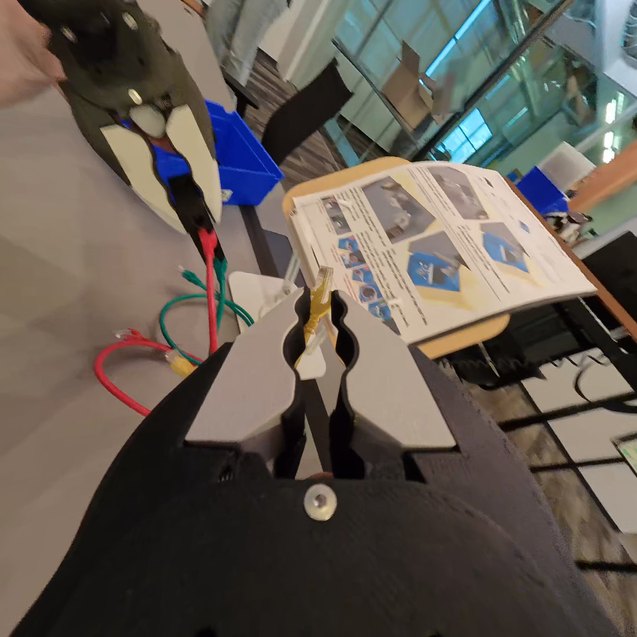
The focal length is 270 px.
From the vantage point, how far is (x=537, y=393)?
3561 millimetres

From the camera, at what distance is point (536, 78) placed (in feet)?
12.440

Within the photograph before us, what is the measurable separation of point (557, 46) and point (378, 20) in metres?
2.741

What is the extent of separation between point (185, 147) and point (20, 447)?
308mm

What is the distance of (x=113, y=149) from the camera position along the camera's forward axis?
216mm

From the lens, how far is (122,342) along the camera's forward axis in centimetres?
33.0

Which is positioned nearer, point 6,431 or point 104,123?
point 104,123

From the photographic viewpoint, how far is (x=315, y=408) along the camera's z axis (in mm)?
470

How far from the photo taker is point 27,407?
0.258 meters

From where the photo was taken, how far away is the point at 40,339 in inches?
11.43

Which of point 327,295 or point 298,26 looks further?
point 298,26

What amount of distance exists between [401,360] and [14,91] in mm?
384

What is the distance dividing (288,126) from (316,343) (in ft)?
3.913

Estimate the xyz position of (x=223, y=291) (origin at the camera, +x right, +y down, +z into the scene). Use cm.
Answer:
(-10.6, -3.0, 29.8)

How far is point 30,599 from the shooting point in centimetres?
20.7

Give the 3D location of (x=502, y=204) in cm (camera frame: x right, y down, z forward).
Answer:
(31.7, -19.7, 46.1)

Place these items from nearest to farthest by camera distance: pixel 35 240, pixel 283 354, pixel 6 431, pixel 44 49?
pixel 283 354, pixel 44 49, pixel 6 431, pixel 35 240
